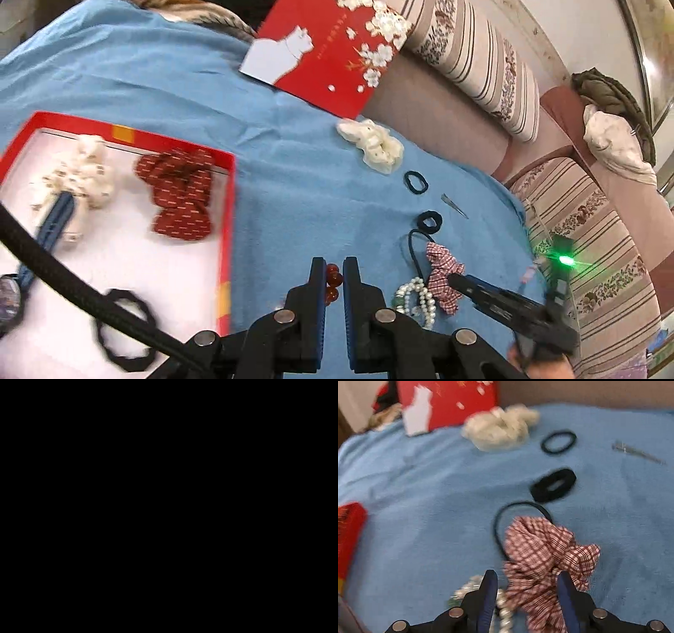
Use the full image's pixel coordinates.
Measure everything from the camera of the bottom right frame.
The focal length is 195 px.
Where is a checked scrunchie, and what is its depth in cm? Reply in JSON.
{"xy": [546, 560], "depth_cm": 13.3}
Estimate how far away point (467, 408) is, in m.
0.329
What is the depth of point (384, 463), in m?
0.333
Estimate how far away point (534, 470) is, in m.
0.237
